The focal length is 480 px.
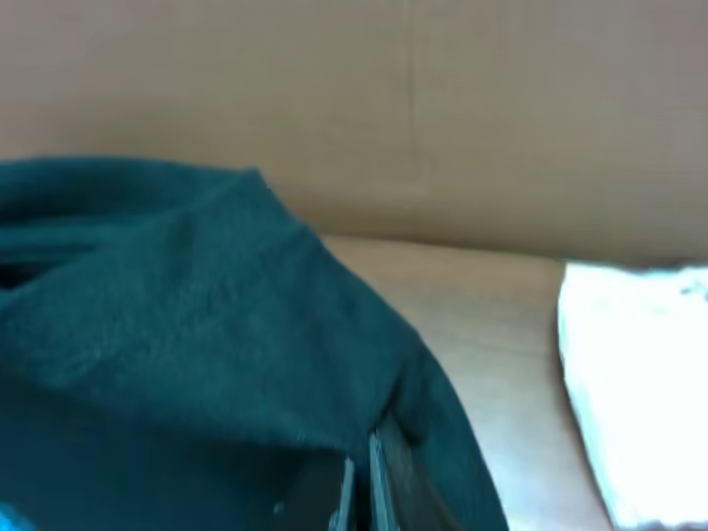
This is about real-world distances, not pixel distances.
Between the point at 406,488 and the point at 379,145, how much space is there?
0.588 metres

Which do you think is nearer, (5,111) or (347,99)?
(347,99)

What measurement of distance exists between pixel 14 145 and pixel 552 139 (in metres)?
0.867

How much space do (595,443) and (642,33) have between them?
1.363ft

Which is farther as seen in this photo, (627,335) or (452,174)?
(452,174)

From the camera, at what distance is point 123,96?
25.62 inches

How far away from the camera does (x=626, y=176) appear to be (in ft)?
1.892

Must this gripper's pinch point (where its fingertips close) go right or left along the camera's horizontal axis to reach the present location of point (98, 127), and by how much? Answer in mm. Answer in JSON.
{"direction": "left", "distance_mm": 387}

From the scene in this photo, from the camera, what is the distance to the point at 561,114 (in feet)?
1.716

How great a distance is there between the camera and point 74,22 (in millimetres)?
562

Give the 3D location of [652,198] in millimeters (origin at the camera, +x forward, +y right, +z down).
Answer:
(597, 380, -85)

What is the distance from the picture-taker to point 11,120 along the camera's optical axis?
765mm

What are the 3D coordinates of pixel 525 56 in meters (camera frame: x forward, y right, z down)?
(0.475, 0.173, -0.210)

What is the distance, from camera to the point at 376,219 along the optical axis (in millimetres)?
758

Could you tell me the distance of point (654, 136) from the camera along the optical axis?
0.522m

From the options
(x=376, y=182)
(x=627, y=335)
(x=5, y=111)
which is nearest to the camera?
(x=627, y=335)

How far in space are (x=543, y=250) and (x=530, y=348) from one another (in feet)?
0.572

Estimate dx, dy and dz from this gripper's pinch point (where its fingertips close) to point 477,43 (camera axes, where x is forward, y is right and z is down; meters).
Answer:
(0.379, 0.122, -0.257)

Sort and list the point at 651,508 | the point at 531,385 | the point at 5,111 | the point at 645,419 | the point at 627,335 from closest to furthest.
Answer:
the point at 651,508, the point at 645,419, the point at 627,335, the point at 531,385, the point at 5,111

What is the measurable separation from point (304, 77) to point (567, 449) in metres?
0.531

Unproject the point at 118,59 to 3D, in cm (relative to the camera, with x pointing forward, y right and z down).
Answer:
(59.5, -29.3, -25.7)

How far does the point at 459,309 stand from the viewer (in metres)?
0.692

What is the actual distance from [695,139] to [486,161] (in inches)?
8.91

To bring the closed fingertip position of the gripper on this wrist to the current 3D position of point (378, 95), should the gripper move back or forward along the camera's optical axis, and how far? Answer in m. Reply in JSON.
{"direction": "forward", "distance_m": 0.458}

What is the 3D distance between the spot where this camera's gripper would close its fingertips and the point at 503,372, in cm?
57.3

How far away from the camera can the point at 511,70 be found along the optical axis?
1.611 ft
